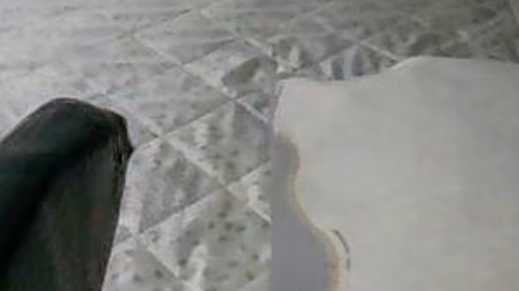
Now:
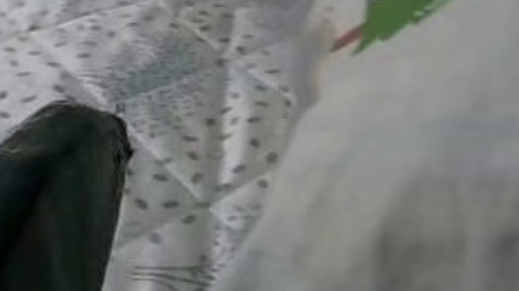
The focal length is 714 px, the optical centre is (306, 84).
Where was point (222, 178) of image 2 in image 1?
out of view
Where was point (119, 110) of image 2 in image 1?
out of view
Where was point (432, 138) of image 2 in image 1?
out of view
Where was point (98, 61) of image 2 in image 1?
out of view
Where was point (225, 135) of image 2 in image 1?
out of view
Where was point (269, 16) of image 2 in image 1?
out of view
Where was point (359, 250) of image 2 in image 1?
out of view
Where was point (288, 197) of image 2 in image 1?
out of view
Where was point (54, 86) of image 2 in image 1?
out of view
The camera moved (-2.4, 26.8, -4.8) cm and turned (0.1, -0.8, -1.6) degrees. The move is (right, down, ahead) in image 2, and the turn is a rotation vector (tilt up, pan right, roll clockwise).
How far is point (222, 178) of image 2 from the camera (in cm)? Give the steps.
In image 1: out of view, so can't triangulate
Estimated depth ~ 38.6 cm
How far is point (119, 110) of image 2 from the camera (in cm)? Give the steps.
In image 1: out of view, so can't triangulate
Estimated depth ~ 42.8 cm
